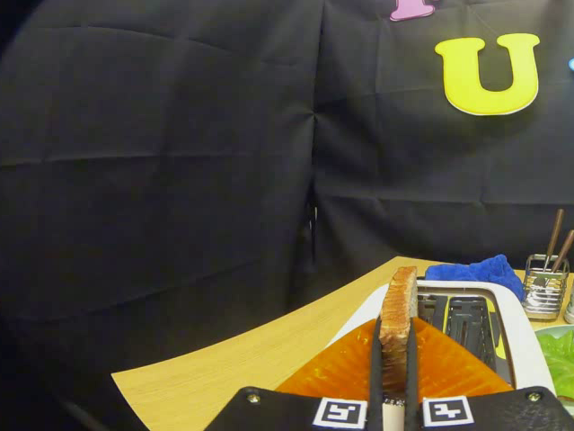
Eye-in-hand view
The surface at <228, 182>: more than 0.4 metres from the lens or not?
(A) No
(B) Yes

B

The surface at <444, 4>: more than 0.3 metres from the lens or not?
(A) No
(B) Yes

B

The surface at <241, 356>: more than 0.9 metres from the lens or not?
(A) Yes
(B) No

B

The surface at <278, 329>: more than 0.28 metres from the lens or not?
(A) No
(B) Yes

B

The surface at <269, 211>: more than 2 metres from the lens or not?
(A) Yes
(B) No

B

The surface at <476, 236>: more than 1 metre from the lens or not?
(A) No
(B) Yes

A

